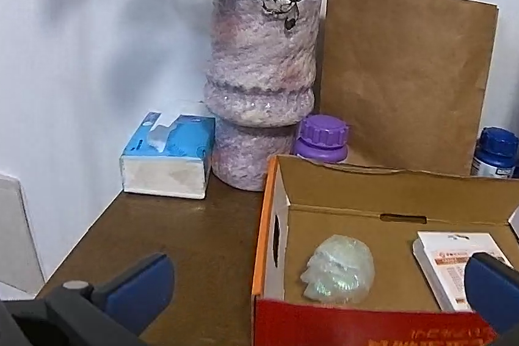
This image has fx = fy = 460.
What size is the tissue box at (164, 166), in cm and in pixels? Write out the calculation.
Actual size ≈ 9.8 cm
Opposite edges: (162, 195), (170, 114)
Size in pixels = √((170 − 162)² + (195 − 114)²) = 81 px
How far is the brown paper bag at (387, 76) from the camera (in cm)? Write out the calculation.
Actual size ≈ 19.9 cm
Opposite edges: (321, 67), (484, 91)
Size in pixels = √((484 − 321)² + (91 − 67)²) = 165 px
Distance from the camera = focal length × actual size ÷ size in pixels = 460 × 19.9 ÷ 165 = 55.5 cm
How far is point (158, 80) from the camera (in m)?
0.633
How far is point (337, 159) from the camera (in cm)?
51.6
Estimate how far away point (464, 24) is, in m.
0.484
